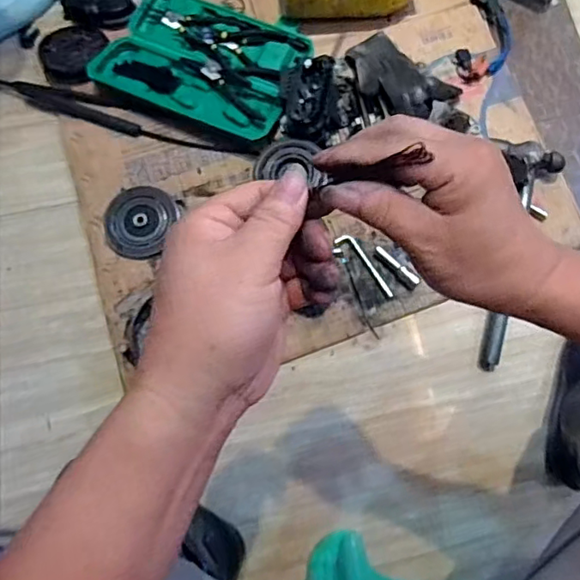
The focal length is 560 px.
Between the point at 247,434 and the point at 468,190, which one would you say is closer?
the point at 468,190

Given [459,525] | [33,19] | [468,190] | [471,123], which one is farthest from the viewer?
[33,19]

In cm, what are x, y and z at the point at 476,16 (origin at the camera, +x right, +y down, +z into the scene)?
(31.2, -45.9, 85.2)

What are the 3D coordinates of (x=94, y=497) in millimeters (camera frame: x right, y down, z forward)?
(-75, 81, 264)

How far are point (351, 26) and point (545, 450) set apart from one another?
0.718m

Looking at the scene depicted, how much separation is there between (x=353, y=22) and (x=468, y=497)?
0.738m

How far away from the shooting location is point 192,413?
10.41 inches

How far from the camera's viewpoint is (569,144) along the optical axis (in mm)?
814

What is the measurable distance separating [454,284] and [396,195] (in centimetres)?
5.3

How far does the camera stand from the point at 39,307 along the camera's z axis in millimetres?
889

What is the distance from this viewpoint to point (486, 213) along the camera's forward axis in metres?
0.254

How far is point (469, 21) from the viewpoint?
85.1 cm

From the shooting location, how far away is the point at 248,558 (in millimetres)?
776

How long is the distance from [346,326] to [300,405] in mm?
120

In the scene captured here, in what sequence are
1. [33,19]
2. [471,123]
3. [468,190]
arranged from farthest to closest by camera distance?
[33,19]
[471,123]
[468,190]

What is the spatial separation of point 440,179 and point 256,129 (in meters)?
0.623

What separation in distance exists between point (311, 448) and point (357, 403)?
0.083m

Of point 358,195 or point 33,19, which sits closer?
point 358,195

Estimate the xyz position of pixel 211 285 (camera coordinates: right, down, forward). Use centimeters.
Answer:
(-3.2, -0.4, 26.0)

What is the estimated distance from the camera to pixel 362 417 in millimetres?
803

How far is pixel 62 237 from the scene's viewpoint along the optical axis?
2.966 ft

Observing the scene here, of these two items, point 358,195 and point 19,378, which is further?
point 19,378

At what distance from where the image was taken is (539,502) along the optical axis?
2.383 feet
